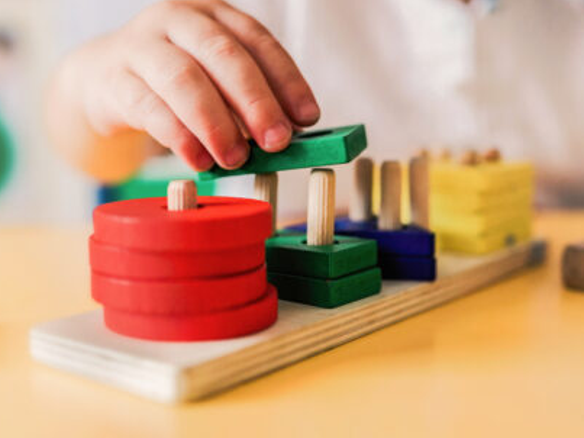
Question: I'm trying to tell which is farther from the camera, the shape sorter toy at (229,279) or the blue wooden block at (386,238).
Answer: the blue wooden block

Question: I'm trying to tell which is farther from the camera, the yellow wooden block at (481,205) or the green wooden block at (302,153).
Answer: the yellow wooden block

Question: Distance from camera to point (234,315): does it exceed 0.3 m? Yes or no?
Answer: yes

